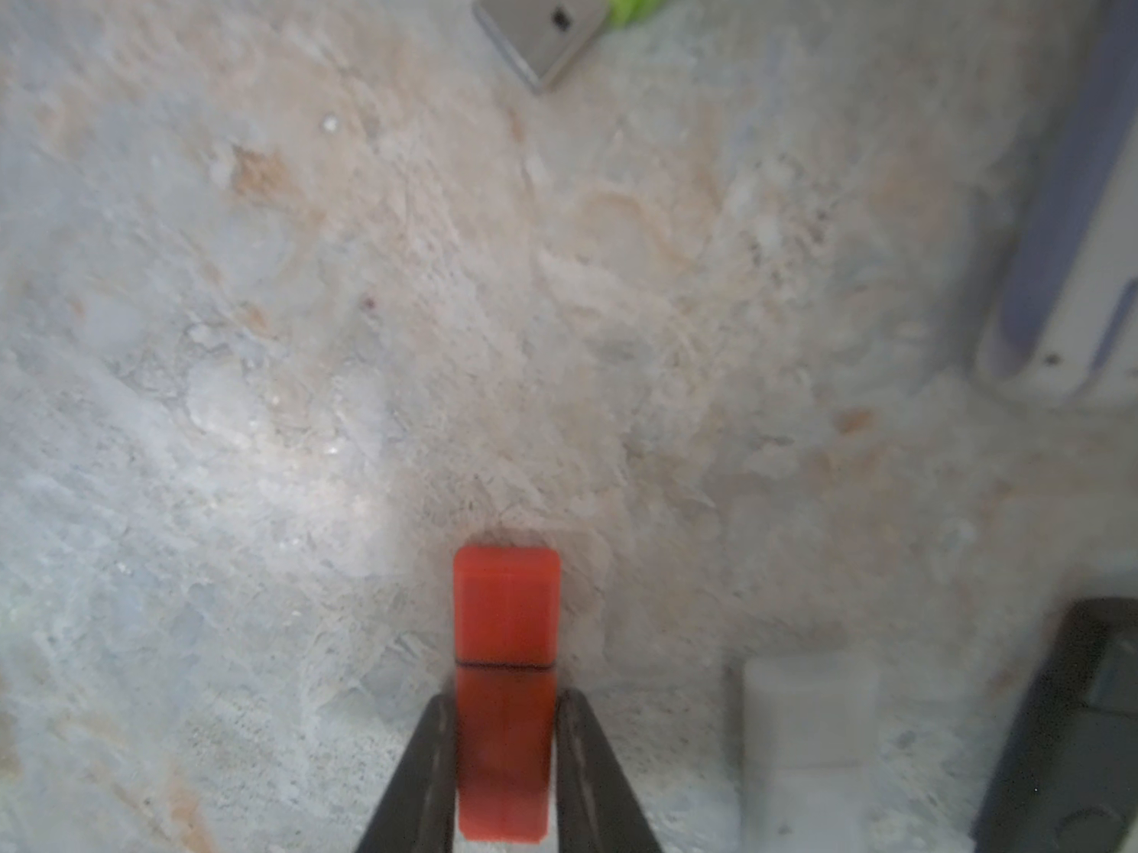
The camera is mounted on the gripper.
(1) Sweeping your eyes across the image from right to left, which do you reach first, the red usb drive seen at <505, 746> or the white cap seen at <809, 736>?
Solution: the white cap
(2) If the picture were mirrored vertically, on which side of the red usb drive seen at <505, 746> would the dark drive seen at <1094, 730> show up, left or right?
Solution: right
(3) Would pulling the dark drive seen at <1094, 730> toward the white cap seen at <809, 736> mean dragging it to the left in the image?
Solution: yes
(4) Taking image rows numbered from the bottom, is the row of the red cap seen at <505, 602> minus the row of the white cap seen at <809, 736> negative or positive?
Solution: positive
